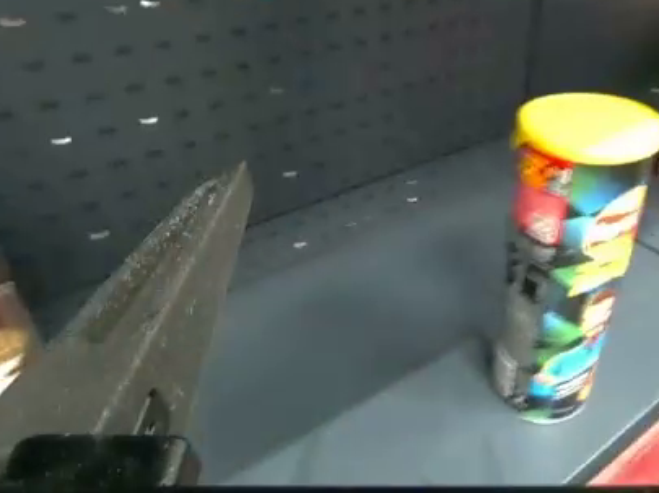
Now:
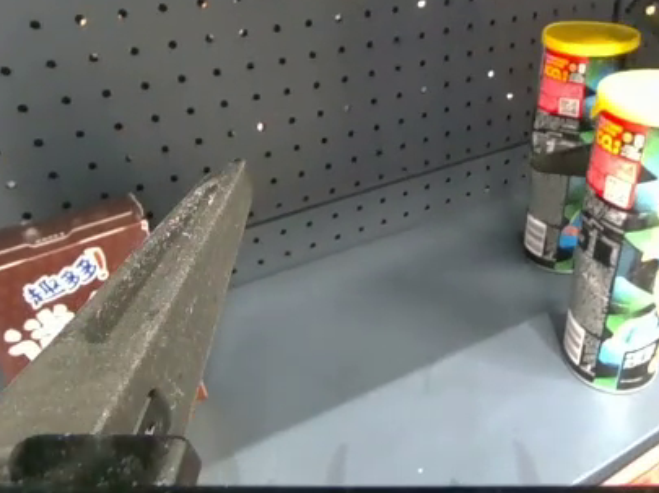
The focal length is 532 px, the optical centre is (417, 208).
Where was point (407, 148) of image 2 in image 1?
[324, 167]
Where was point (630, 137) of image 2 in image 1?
[554, 172]
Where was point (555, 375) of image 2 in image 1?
[486, 406]
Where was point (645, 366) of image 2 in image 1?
[575, 396]
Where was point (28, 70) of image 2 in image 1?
out of view
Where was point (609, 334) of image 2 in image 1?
[539, 367]
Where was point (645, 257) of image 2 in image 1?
[572, 293]
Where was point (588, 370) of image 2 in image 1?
[519, 402]
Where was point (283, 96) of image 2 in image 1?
[179, 119]
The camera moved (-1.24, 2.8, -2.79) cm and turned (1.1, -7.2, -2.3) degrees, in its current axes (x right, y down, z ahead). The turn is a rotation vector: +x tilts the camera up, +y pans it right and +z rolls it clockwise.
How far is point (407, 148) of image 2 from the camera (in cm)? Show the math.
Same point in image 1: (324, 167)
Lens distortion: small
Corrected for the turn = (324, 167) rotated by (-1.1, 7.2, 2.3) degrees = (393, 175)
Parallax in y = 175 - 148 = 27 px
Pixels from centre = 175 - 208 = -33 px
Depth = (focal length · move down - pixels from centre · move ahead) / parallax = (532 · 2.8 - (-33) · (-2.79)) / 27 = (1489.6 - 92.07) / 27 = 1397.53 / 27 = 51.8 cm
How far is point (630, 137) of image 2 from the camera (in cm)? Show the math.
Same point in image 1: (554, 172)
Lens distortion: small
Corrected for the turn = (554, 172) rotated by (-1.1, 7.2, 2.3) degrees = (629, 188)
Parallax in y = 188 - 137 = 51 px
Pixels from centre = 188 - 208 = -20 px
Depth = (focal length · move down - pixels from centre · move ahead) / parallax = (532 · 2.8 - (-20) · (-2.79)) / 51 = (1489.6 - 55.8) / 51 = 1433.8 / 51 = 28.1 cm
